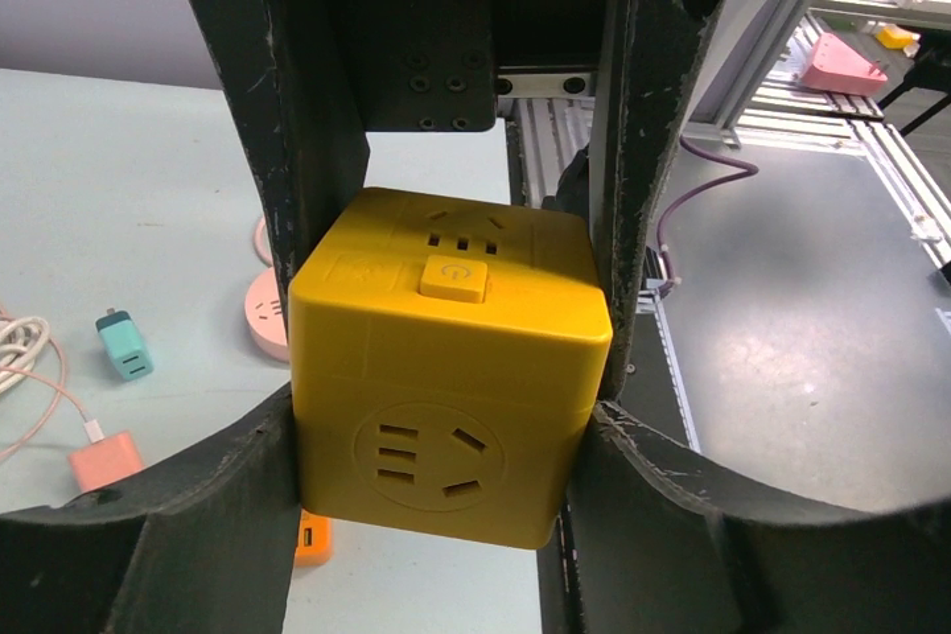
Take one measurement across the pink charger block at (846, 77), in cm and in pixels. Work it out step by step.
Physical size: about 11.4 cm
Opposite edges: (811, 54), (870, 94)
Size in pixels = sqrt((870 - 811)^2 + (94 - 54)^2) = 71 px
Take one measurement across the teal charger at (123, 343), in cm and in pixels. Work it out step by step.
Physical size: about 6.0 cm
Opposite edges: (108, 313), (140, 377)
Size in pixels = sqrt((140 - 108)^2 + (377 - 313)^2) = 72 px
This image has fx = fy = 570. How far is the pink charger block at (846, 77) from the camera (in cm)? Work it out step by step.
Distance from the camera = focal length * physical size / size in pixels = 570 * 11.4 / 71 = 91.5 cm
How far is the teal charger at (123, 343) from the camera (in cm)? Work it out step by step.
Distance from the camera = focal length * physical size / size in pixels = 570 * 6.0 / 72 = 47.5 cm
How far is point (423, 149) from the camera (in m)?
0.71
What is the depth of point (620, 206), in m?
0.11
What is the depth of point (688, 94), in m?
0.10
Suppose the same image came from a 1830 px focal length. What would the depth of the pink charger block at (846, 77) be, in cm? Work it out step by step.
Distance from the camera = focal length * physical size / size in pixels = 1830 * 11.4 / 71 = 293.8 cm
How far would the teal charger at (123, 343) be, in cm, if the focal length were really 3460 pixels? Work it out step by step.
Distance from the camera = focal length * physical size / size in pixels = 3460 * 6.0 / 72 = 288.3 cm
